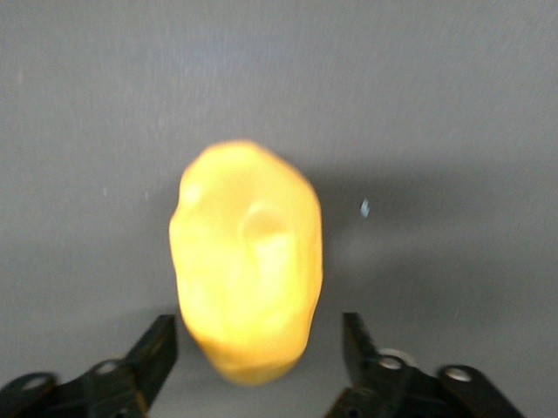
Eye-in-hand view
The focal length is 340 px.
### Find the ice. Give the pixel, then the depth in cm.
The camera can't see the ice from here.

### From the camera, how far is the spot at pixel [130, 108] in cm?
15.4 cm.

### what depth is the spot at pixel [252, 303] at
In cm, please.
The depth is 11.8 cm.

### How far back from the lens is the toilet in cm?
I can't tell, because I don't see any toilet.

